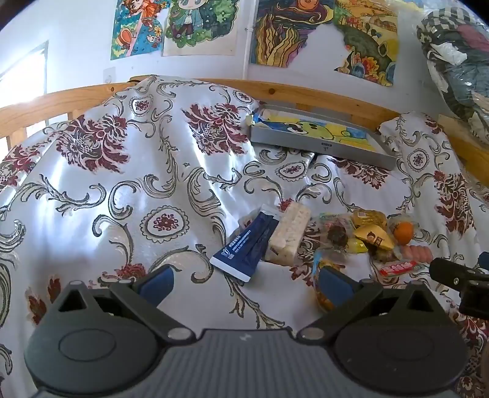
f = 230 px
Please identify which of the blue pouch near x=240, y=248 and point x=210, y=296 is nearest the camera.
Point x=210, y=296
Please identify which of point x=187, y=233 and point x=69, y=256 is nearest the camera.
Point x=69, y=256
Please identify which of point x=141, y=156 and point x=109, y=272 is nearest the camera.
Point x=109, y=272
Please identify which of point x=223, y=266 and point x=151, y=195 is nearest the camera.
Point x=223, y=266
